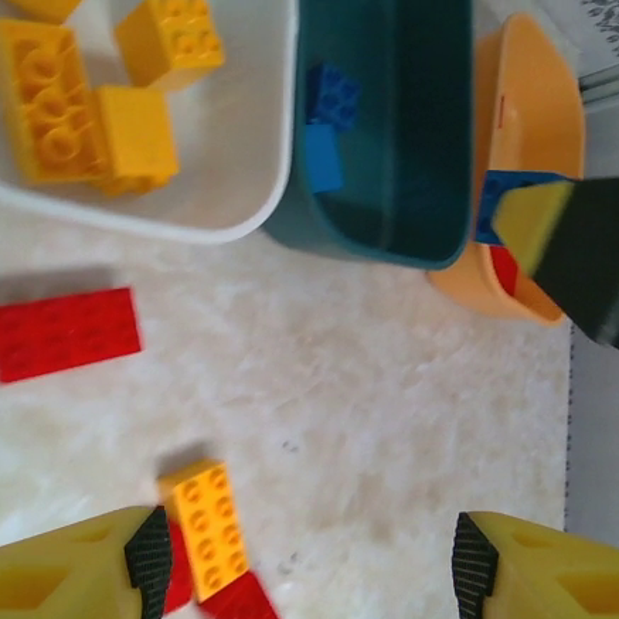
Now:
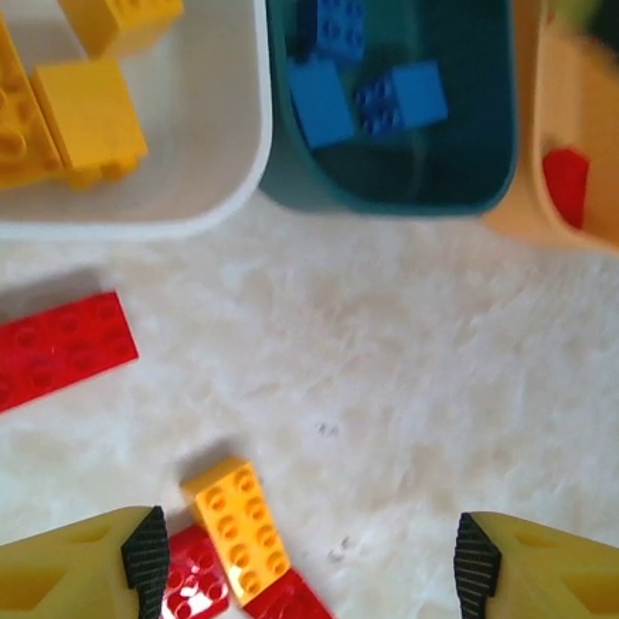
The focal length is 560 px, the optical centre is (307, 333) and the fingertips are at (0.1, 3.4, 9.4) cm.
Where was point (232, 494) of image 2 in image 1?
[207, 490]
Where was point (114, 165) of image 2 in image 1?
[147, 178]
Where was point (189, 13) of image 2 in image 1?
[224, 65]
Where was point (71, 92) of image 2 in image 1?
[125, 111]
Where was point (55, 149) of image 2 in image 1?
[104, 155]
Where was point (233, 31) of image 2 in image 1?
[263, 86]
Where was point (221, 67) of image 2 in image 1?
[248, 112]
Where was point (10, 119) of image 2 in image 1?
[66, 126]
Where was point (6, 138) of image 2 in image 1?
[60, 140]
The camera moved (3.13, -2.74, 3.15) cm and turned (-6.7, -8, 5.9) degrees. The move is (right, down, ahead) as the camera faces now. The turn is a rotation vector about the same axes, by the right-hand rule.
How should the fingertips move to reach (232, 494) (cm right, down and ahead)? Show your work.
In image 1: (207, 490)
Lens distortion: small
With the camera's turn undone = (207, 490) rotated by (6.7, 8, -5.9) degrees = (300, 425)
Disparity in y = 425 - 494 = -69 px
Pixels from centre = 425 - 333 = 92 px
Depth = (focal length * move down - pixels from centre * move ahead) / disparity = (560 * (-2.74) - 92 * 3.15) / (-69) = (-1534.4 - 289.8) / (-69) = -1824.2 / (-69) = 26.4 cm
Right of the camera = (x - centre x) * depth / focal length = (232 - 307) * 26.4 / 560 = -3.5 cm
Down from the camera = (y - centre y) * depth / focal length = (494 - 333) * 26.4 / 560 = 7.6 cm
From the fingertips = (right, down, depth) - fingertips = (-3.5, 7.6, 26.4) - (0.1, 3.4, 9.4) = (-3.6, 4.2, 17.0) cm
Would the fingertips close on that exact spot? no
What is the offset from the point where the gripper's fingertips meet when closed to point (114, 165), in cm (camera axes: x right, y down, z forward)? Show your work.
In image 1: (147, 178)
Lens distortion: small
With the camera's turn undone = (147, 178) rotated by (6.7, 8, -5.9) degrees = (206, 125)
Disparity in x = 206 - 114 = 92 px
Pixels from centre = 206 - 307 = -101 px
Depth = (focal length * move right - pixels from centre * move ahead) / disparity = (560 * 3.13 - (-101) * 3.15) / 92 = (1752.8 - (-318.15)) / 92 = 2070.95 / 92 = 22.5 cm
Right of the camera ~ -7.9 cm
Down from the camera ~ -6.8 cm
From the fingertips = (right, down, depth) - fingertips = (-7.9, -6.8, 22.5) - (0.1, 3.4, 9.4) = (-8.0, -10.2, 13.1) cm
Would the fingertips close on that exact spot? no
